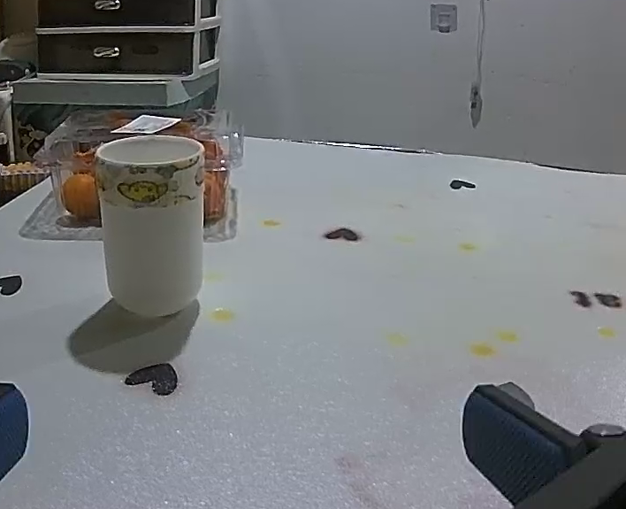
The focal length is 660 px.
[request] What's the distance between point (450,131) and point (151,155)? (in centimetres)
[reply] Approx. 107 centimetres.
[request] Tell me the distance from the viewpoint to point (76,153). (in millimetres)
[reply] Approx. 531 millimetres.
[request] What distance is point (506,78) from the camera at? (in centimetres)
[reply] Approx. 130 centimetres.
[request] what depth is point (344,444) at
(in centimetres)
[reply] Approx. 31 centimetres.
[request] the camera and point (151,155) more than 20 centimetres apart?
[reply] Yes.
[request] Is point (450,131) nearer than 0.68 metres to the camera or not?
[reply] No.
